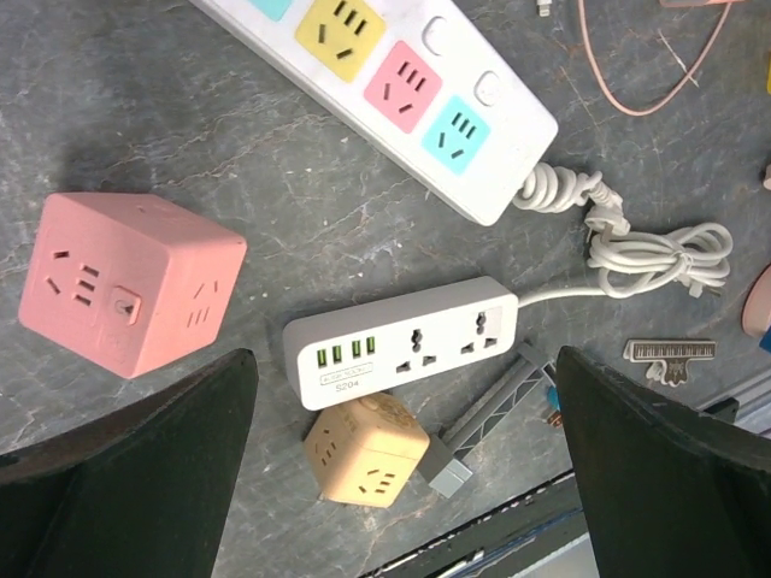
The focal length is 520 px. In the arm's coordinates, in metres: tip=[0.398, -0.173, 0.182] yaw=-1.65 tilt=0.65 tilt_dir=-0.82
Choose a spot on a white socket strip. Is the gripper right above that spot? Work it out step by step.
White socket strip: at (393, 60)
Going straight down, the gripper lands at: (265, 213)
Gap right in the image ≈ 0.064 m
Gap up in the image ≈ 0.077 m
Image right, in the arm's axes = (cos(yaw), sin(yaw)) = (cos(-1.65), sin(-1.65)) = (-0.079, -0.997)
Image up, in the arm's axes = (-sin(yaw), cos(yaw)) = (0.997, -0.079)
Move = gap right · image right + gap up · image up = 0.064 · (-0.079, -0.997) + 0.077 · (0.997, -0.079) = (0.072, -0.070) m
Goal = tip + move = (0.398, -0.173) + (0.072, -0.070) = (0.470, -0.243) m
Distance to move = √(0.072² + (-0.070)²) = 0.100 m
Lined up (within 0.02 m)? 0.100 ≥ 0.02, so no
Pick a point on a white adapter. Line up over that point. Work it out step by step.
White adapter: at (365, 348)
Going straight down, the gripper lands at: (265, 213)
Gap right in the image ≈ 0.044 m
Gap up in the image ≈ -0.084 m
Image right, in the arm's axes = (cos(yaw), sin(yaw)) = (cos(-1.65), sin(-1.65)) = (-0.079, -0.997)
Image up, in the arm's axes = (-sin(yaw), cos(yaw)) = (0.997, -0.079)
Move = gap right · image right + gap up · image up = 0.044 · (-0.079, -0.997) + (-0.084) · (0.997, -0.079) = (-0.087, -0.037) m
Goal = tip + move = (0.398, -0.173) + (-0.087, -0.037) = (0.311, -0.210) m
Distance to move = √((-0.087)² + (-0.037)²) = 0.095 m
Lined up before moving (within 0.02 m)? 0.095 ≥ 0.02, so no
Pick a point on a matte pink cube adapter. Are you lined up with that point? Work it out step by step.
Matte pink cube adapter: at (134, 261)
Going straight down, the gripper lands at: (265, 213)
Gap right in the image ≈ -0.066 m
Gap up in the image ≈ 0.009 m (as if seen from straight overhead; perspective puts the point's pixel below the landing spot)
Image right, in the arm's axes = (cos(yaw), sin(yaw)) = (cos(-1.65), sin(-1.65)) = (-0.079, -0.997)
Image up, in the arm's axes = (-sin(yaw), cos(yaw)) = (0.997, -0.079)
Move = gap right · image right + gap up · image up = -0.066 · (-0.079, -0.997) + 0.009 · (0.997, -0.079) = (0.014, 0.065) m
Goal = tip + move = (0.398, -0.173) + (0.014, 0.065) = (0.412, -0.108) m
Distance to move = √(0.014² + 0.065²) = 0.066 m
Lined up (within 0.02 m)? 0.066 ≥ 0.02, so no
